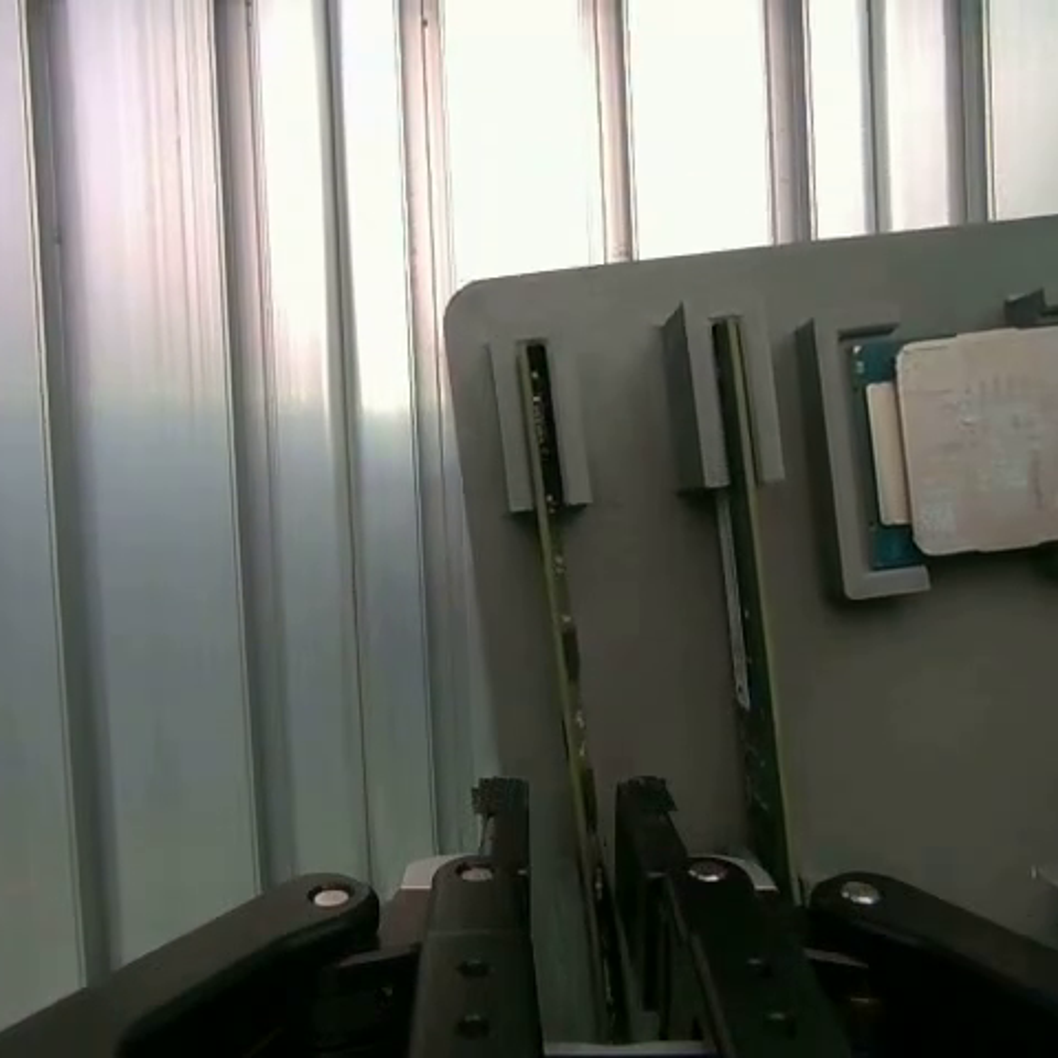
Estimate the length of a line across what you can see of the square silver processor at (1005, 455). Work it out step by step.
Physical size ≈ 4.3 cm
Edge pixels: (996, 330), (1013, 548)
Size in the image = √((1013 - 996)² + (548 - 330)²) = 219 px
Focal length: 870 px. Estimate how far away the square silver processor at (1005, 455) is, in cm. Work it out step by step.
Distance from the camera = focal length × physical size / size in the image = 870 × 4.3 / 219 = 17.1 cm
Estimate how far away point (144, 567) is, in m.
0.191
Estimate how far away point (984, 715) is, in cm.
18.6
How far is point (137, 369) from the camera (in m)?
0.191
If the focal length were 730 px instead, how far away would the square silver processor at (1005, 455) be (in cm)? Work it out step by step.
Distance from the camera = focal length × physical size / size in the image = 730 × 4.3 / 219 = 14.3 cm
